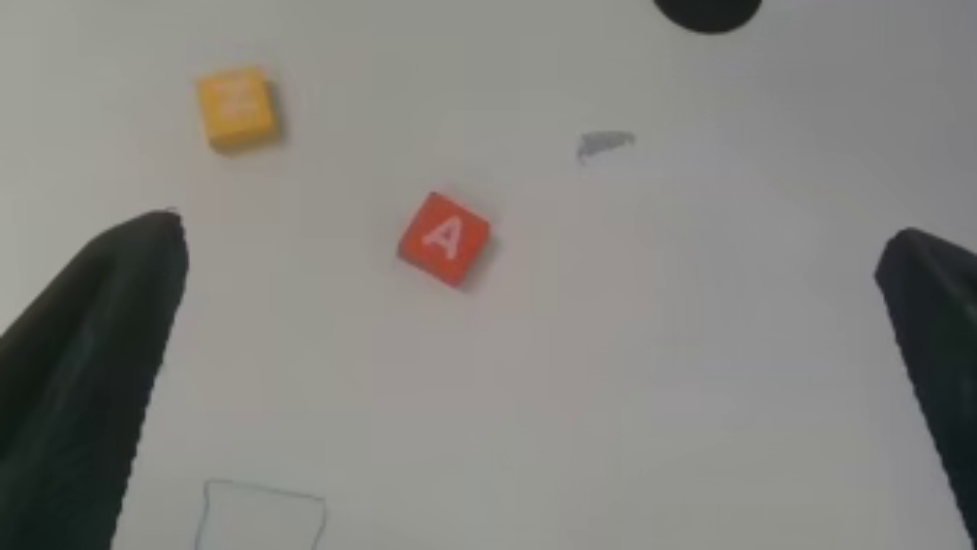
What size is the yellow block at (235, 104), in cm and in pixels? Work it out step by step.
Real size ≈ 3.4 cm
Edges: (226, 70), (246, 143)
Size in the image = √((246 − 226)² + (143 − 70)²) = 76 px
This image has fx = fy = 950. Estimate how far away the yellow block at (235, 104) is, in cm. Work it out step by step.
Distance from the camera = focal length × real size ÷ size in the image = 950 × 3.4 ÷ 76 = 42.5 cm
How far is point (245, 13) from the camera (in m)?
0.441
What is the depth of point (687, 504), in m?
0.401
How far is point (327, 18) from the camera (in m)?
0.444
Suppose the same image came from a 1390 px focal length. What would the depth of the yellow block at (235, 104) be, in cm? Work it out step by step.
Distance from the camera = focal length × real size ÷ size in the image = 1390 × 3.4 ÷ 76 = 62.2 cm
